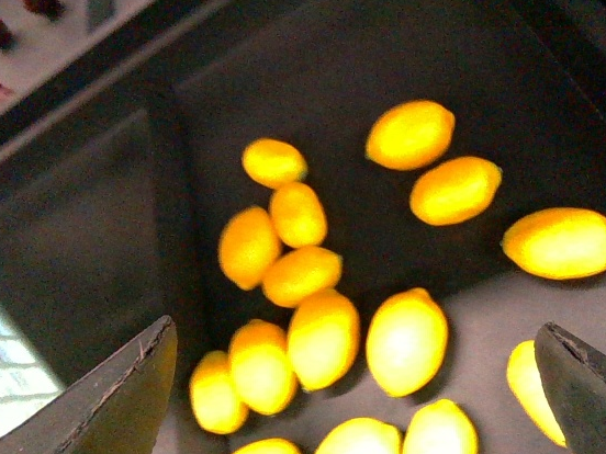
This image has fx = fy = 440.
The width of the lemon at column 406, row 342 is 0.08 m.
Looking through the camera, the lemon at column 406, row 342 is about 0.36 m away.
